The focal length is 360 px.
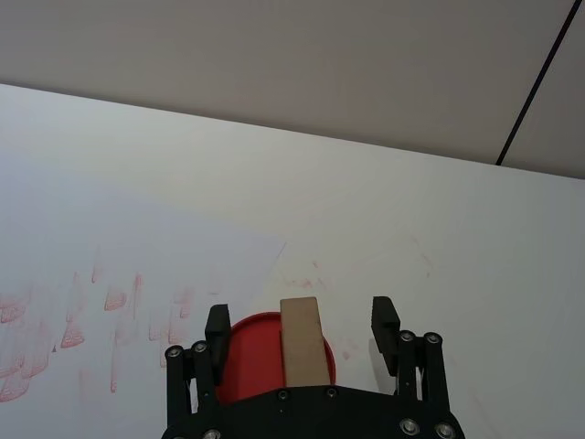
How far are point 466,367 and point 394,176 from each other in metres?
0.179

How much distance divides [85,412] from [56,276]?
0.099 meters

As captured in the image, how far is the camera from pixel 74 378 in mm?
194

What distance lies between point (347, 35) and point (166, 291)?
0.884ft

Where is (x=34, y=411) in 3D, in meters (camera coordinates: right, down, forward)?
(-0.133, 0.098, 0.182)

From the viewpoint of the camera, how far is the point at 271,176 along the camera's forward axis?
32.7 centimetres

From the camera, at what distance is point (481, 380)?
201 millimetres

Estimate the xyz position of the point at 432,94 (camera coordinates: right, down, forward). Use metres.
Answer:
(0.135, -0.121, 0.347)

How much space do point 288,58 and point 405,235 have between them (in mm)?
209

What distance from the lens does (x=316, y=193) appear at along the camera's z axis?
0.315 m

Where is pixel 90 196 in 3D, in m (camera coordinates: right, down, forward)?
(-0.169, -0.019, 0.294)

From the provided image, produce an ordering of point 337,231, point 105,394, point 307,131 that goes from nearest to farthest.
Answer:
point 105,394 < point 337,231 < point 307,131

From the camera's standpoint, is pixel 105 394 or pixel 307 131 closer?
pixel 105 394

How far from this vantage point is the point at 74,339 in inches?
8.26

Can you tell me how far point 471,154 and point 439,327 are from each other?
8.66 inches

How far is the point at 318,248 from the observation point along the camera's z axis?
0.886ft

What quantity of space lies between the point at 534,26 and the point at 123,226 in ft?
1.205

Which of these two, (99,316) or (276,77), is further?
(276,77)

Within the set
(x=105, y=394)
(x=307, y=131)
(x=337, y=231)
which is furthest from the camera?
(x=307, y=131)

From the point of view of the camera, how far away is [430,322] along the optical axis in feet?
0.743

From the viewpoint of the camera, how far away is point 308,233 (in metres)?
0.281

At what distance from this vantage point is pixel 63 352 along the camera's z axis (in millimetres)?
204

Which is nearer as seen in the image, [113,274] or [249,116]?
[113,274]
